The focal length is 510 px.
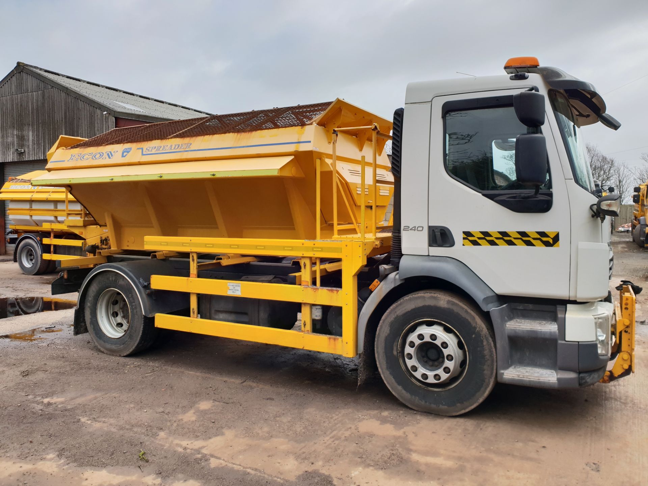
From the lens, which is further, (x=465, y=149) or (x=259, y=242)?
(x=259, y=242)

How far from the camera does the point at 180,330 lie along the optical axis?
619cm

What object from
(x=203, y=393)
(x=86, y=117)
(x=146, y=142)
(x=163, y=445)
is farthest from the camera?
(x=86, y=117)

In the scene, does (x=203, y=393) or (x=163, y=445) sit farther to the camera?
(x=203, y=393)

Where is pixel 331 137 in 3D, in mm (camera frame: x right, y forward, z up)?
(81, 5207, 1069)

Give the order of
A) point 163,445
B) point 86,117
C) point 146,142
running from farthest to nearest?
point 86,117 > point 146,142 > point 163,445

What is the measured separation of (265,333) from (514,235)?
2538 millimetres

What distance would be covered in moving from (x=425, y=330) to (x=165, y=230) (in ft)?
12.5

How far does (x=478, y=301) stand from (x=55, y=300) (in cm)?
936

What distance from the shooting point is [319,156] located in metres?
4.97

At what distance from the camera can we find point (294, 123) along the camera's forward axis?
5.11 metres

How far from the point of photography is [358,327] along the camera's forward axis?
4.57m

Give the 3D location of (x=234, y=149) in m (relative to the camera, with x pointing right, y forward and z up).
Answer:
(-0.95, 5.41, 0.99)

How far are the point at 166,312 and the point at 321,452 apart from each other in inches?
123

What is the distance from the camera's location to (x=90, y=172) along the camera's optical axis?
650 centimetres

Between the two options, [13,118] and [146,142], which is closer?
[146,142]

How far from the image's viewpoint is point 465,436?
12.9 feet

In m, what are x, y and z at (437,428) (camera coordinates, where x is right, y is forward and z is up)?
(0.91, 4.09, -1.48)

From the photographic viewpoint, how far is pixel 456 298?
4191 millimetres

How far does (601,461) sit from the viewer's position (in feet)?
11.6

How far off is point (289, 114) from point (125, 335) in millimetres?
3308

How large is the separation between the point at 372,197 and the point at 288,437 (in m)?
2.69

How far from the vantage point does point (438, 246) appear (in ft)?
14.0
